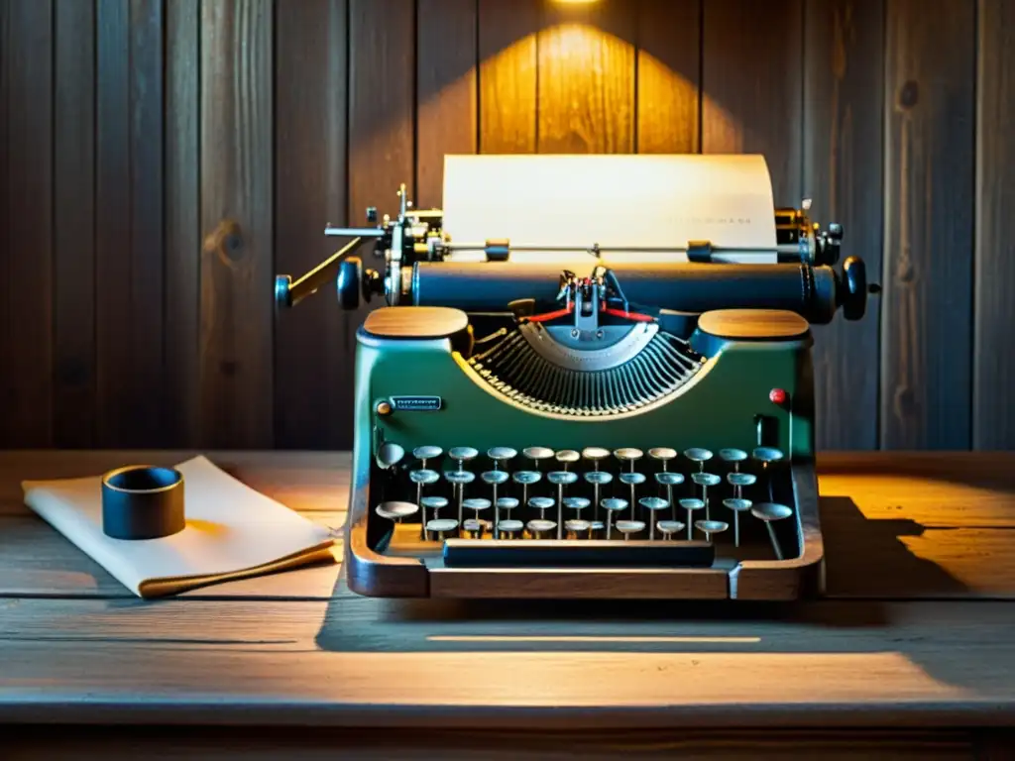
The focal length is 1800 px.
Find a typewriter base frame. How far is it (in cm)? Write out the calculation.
Position in the image: (596, 580)
Opposite edges: (348, 572), (823, 563)
Size in pixels = sqrt((823 - 348)**2 + (572 - 563)**2) = 475 px
Real size ~ 27.7 cm
Depth = focal length * real size / size in pixels = 1800 * 27.7 / 475 = 105.0 cm
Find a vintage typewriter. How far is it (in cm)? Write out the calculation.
Position in the image: (584, 414)
Opposite edges: (356, 410), (811, 414)
Size in pixels = sqrt((811 - 356)**2 + (414 - 410)**2) = 455 px
Real size ~ 29.3 cm
Depth = focal length * real size / size in pixels = 1800 * 29.3 / 455 = 115.9 cm
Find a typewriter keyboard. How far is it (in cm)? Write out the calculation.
Position in the image: (586, 498)
Opposite edges: (373, 492), (790, 501)
Size in pixels = sqrt((790 - 373)**2 + (501 - 492)**2) = 417 px
Real size ~ 26.5 cm
Depth = focal length * real size / size in pixels = 1800 * 26.5 / 417 = 114.4 cm
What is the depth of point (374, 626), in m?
1.052
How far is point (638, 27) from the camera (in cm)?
154.5
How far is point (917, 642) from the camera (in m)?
1.025
